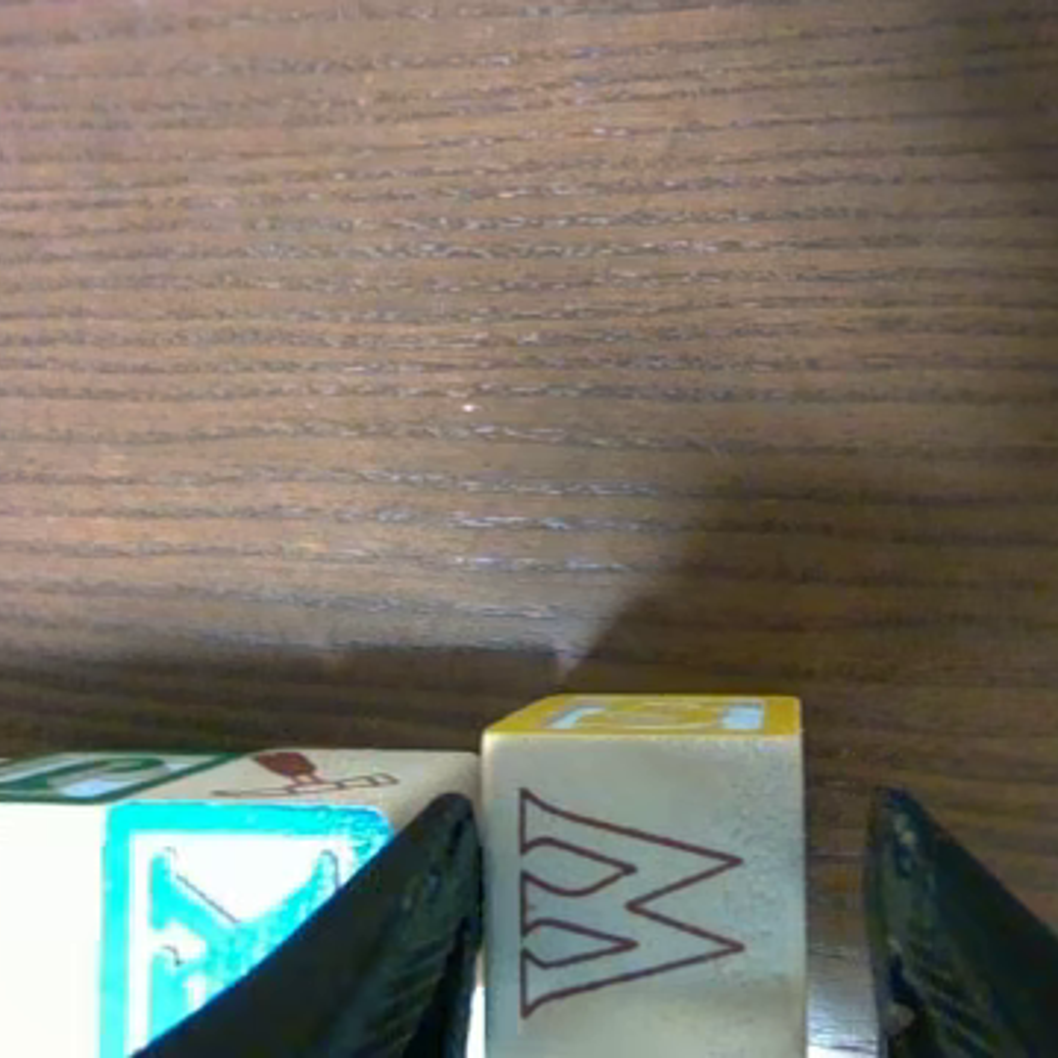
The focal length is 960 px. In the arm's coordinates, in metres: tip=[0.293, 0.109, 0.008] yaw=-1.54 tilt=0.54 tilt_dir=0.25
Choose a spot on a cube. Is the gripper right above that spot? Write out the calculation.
Cube: at (642, 783)
Spot straight below the gripper: (653, 874)
Offset right in the image ≈ 0.000 m
Offset up in the image ≈ 0.011 m
Image right, in the arm's axes = (cos(yaw), sin(yaw)) = (cos(-1.54), sin(-1.54)) = (0.031, -1.000)
Image up, in the arm's axes = (-sin(yaw), cos(yaw)) = (1.000, 0.031)
Move = offset right · image right + offset up · image up = 0.000 · (0.031, -1.000) + 0.011 · (1.000, 0.031) = (0.011, 0.000) m
Target = tip + move = (0.293, 0.109) + (0.011, 0.000) = (0.304, 0.109) m
Distance to move = √(0.011² + 0.000²) = 0.011 m
Lined up (within 0.02 m)? 0.011 < 0.02, so yes
